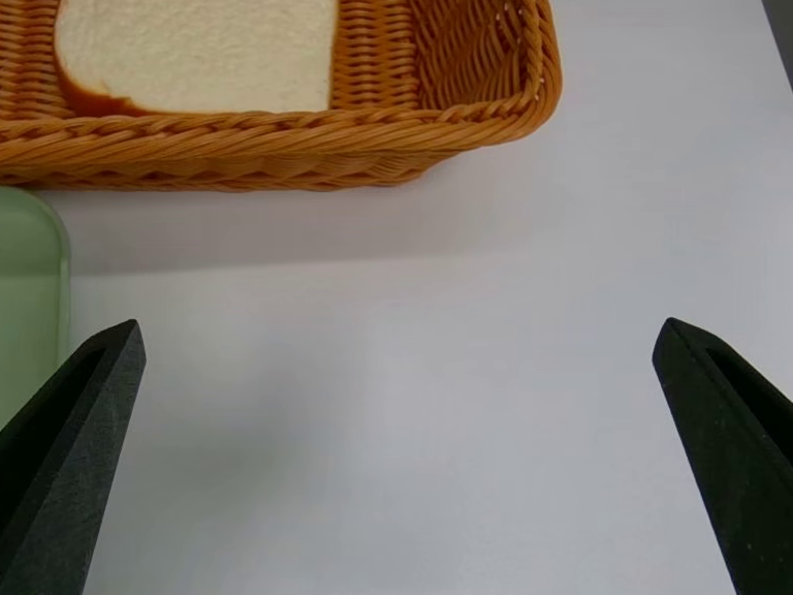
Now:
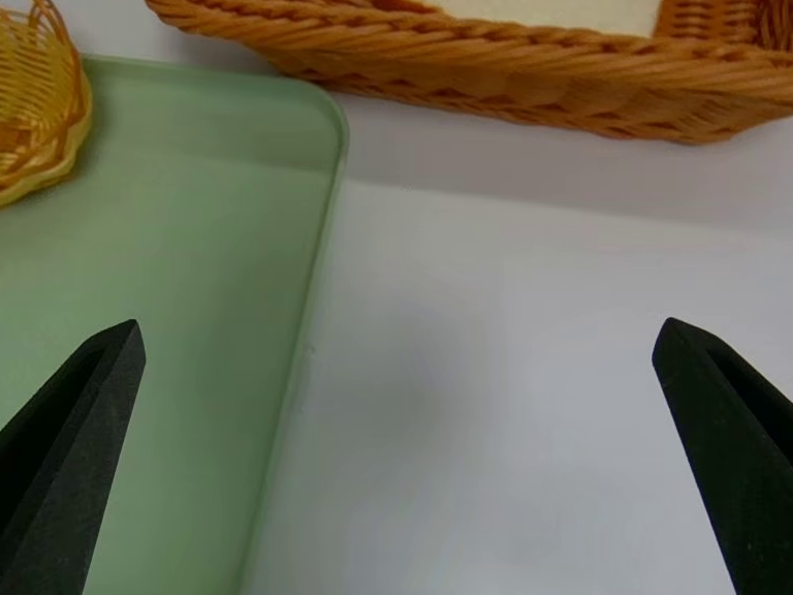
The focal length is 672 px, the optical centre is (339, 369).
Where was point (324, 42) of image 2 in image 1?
[5, 157]
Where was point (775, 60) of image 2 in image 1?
[423, 117]
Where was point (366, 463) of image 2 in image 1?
[159, 559]
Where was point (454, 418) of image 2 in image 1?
[237, 489]
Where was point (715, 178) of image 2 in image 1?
[416, 211]
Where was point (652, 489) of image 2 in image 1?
[429, 504]
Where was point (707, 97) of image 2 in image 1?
[382, 152]
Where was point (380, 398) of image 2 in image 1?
[159, 489]
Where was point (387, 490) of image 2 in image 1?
[187, 579]
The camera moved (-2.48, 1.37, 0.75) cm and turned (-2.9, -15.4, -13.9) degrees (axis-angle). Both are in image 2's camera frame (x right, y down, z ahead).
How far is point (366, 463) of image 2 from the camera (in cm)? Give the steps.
In image 1: (159, 559)
Lens distortion: small
Without the rotation = (159, 559) rotated by (2.9, 15.4, 13.9) degrees = (309, 491)
Parallax in x = 309 - 366 = -57 px
Pixels from centre = 309 - 339 = -30 px
Depth = (focal length * move right - pixels from centre * move ahead) / parallax = (672 * (-2.48) - (-30) * 0.75) / (-57) = (-1666.56 - (-22.5)) / (-57) = -1644.06 / (-57) = 28.8 cm
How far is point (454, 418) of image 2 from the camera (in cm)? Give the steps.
In image 1: (237, 489)
Lens distortion: small
Without the rotation = (237, 489) rotated by (2.9, 15.4, 13.9) degrees = (396, 448)
Parallax in x = 396 - 454 = -58 px
Pixels from centre = 396 - 339 = 57 px
Depth = (focal length * move right - pixels from centre * move ahead) / parallax = (672 * (-2.48) - 57 * 0.75) / (-58) = (-1666.56 - 42.75) / (-58) = -1709.31 / (-58) = 29.5 cm
